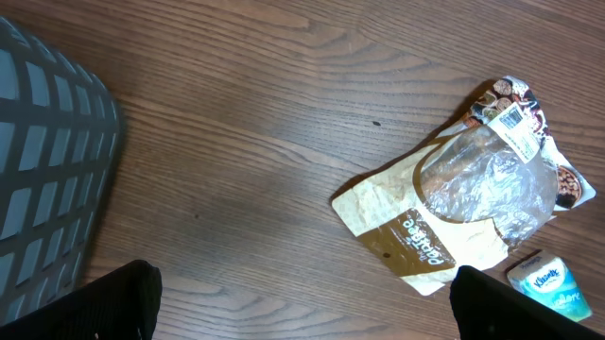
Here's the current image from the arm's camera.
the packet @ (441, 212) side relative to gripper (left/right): right
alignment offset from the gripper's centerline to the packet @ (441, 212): right by 0.126 m, then down by 0.085 m
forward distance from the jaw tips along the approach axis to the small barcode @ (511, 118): 0.210 m
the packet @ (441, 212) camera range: 0.279 m
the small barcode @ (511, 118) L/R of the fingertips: right
